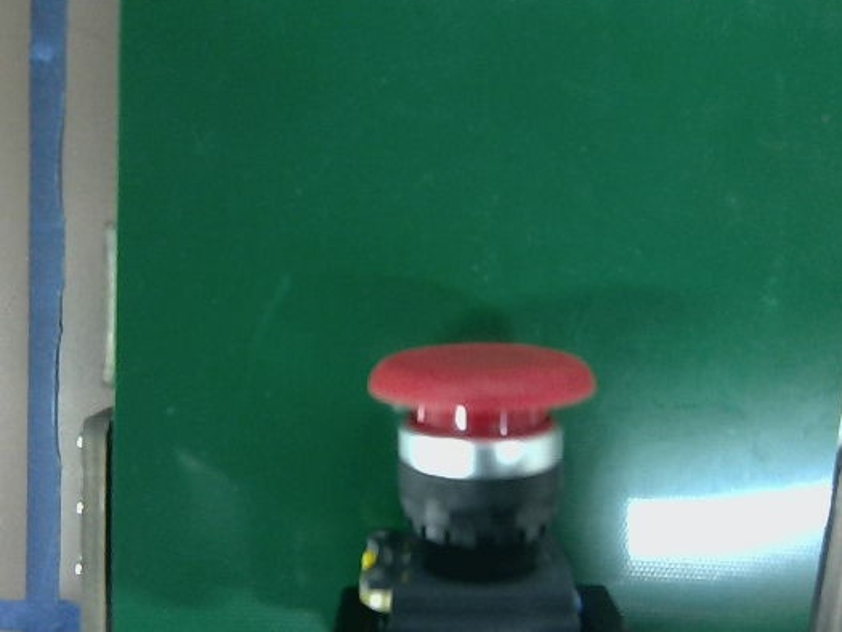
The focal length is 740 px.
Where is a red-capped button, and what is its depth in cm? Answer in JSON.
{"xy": [477, 390], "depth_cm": 12.4}
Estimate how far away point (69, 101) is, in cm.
21.0
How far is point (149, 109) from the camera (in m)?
0.144
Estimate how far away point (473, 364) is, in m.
0.129
